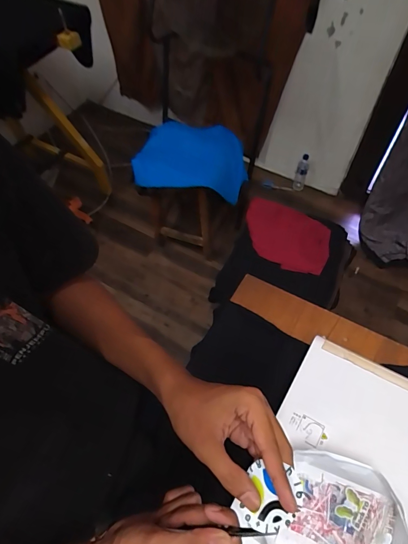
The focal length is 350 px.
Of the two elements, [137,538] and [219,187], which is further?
[219,187]

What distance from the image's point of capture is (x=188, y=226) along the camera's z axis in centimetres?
204.1

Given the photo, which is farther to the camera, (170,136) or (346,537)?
(170,136)

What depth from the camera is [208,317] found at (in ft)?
5.584

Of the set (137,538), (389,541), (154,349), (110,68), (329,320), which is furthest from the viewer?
(110,68)

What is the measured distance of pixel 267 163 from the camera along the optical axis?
2260 millimetres

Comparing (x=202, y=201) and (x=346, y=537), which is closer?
(x=346, y=537)

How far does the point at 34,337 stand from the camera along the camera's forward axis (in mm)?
304

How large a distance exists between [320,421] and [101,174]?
5.988ft

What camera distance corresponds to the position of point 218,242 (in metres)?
1.974

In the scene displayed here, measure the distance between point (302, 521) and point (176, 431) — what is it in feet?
0.905

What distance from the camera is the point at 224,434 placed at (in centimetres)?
30.0

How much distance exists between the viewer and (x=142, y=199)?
2.174m

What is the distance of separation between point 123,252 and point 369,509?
1715 mm

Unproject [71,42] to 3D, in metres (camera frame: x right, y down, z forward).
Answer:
(-0.524, -0.900, 1.491)

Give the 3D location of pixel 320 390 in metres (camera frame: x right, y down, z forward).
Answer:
(0.191, 0.195, 0.547)

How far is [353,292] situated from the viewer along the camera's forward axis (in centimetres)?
176.8

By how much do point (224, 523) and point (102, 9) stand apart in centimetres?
254.0

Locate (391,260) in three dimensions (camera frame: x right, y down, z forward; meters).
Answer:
(1.040, -0.059, 1.915)

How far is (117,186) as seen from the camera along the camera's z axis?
7.227ft

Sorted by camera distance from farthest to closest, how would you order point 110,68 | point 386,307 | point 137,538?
point 110,68 > point 386,307 > point 137,538

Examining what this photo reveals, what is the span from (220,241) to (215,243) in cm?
3.5

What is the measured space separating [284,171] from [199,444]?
2.149m
